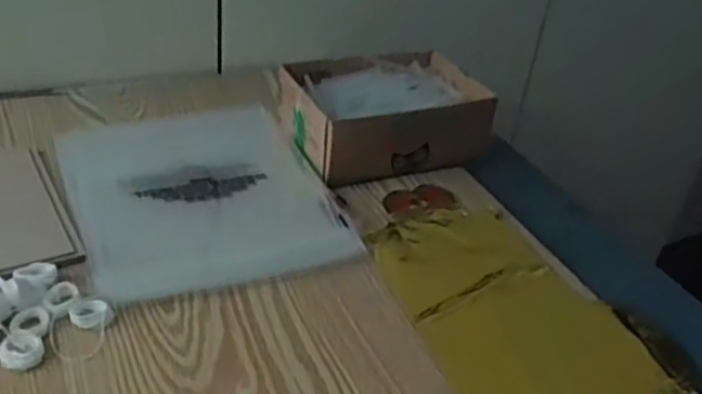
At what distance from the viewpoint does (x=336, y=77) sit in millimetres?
754

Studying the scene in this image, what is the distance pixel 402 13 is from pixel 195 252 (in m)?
0.69

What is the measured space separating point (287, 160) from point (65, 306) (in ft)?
0.85

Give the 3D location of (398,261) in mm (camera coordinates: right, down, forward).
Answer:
(39, 54, 613)

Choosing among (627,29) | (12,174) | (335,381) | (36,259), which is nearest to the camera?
(335,381)

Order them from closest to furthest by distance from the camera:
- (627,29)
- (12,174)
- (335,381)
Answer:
(335,381) → (12,174) → (627,29)

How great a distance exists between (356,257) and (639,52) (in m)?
0.91

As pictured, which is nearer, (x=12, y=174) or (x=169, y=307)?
(x=169, y=307)

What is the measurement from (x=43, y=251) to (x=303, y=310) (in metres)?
0.20

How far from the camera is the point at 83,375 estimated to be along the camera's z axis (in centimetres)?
48.2

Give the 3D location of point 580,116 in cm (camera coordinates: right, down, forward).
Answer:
(45.9, -16.2, 147.7)

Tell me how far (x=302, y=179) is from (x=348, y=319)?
0.561 feet

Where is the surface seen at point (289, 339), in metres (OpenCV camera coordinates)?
(-0.044, 0.102, 0.529)

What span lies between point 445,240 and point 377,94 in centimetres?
17.5

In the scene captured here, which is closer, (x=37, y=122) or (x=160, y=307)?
(x=160, y=307)

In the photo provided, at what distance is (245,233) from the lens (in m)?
0.61

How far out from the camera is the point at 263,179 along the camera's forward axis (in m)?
0.68

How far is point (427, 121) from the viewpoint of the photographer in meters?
0.71

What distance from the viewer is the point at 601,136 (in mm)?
1469

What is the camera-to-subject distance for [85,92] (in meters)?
0.80

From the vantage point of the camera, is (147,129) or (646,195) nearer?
(147,129)

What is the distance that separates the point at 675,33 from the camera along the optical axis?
3.988ft

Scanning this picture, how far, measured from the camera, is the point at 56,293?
530 millimetres
